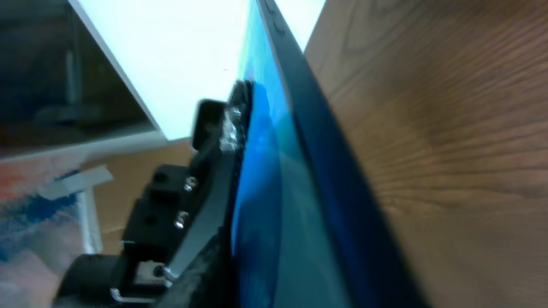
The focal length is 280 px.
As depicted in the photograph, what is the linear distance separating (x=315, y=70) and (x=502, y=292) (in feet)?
1.379

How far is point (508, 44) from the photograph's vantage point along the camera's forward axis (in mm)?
206

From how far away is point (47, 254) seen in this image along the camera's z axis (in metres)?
0.714

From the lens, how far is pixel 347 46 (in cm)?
41.1

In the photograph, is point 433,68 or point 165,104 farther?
point 165,104

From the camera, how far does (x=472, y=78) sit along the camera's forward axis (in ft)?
0.781

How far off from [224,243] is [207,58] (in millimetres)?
484

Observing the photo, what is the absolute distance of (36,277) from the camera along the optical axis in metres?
0.698

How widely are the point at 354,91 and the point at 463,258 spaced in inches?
10.03

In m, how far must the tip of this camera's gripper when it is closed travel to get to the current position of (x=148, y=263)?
0.071

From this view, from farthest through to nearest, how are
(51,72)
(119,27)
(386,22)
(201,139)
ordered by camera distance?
(51,72) → (119,27) → (386,22) → (201,139)

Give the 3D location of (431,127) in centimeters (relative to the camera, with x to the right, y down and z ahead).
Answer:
(17.0, -2.7, 29.4)

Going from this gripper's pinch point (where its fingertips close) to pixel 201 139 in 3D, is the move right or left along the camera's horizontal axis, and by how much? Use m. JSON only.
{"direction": "left", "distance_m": 0.046}

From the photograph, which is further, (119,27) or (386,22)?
(119,27)

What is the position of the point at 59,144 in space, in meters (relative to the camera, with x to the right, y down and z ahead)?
(-0.611, -0.025, 0.794)

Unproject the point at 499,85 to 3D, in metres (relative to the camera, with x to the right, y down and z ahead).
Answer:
(0.181, -0.054, 0.218)

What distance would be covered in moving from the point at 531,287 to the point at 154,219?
0.301 metres

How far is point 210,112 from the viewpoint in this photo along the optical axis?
0.190 m

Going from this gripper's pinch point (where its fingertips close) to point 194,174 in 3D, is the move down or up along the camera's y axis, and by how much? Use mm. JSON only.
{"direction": "up", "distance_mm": 24}

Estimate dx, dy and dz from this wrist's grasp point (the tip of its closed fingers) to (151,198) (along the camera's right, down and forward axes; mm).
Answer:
(-62, -11, 51)

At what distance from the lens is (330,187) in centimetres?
6.4

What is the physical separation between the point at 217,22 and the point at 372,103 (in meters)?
0.266

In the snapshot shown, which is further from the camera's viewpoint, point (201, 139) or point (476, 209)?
point (476, 209)

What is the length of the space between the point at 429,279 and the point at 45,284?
86.6cm

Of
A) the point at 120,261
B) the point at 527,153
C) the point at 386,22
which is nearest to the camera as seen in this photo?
the point at 120,261

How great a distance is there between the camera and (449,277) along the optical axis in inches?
12.46

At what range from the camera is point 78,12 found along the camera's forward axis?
373 millimetres
